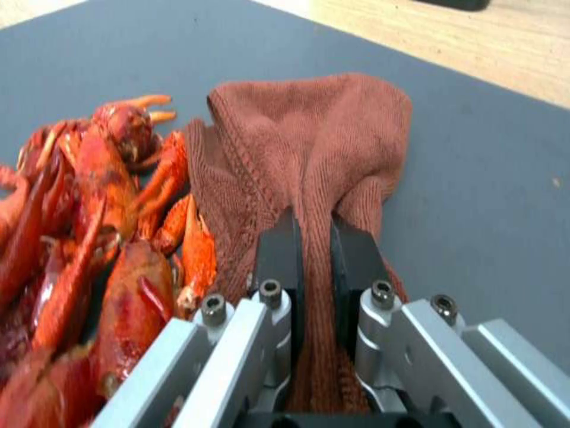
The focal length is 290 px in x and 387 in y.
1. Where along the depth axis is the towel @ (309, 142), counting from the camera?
Approx. 15.7 centimetres
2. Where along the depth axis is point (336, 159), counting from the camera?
Approx. 14.1 centimetres
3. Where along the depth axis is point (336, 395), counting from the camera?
Approx. 10.0 centimetres
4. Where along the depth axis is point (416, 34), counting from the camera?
Approx. 28.4 centimetres
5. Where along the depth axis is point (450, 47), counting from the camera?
Approx. 26.5 centimetres
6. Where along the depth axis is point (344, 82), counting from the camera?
Approx. 17.8 centimetres
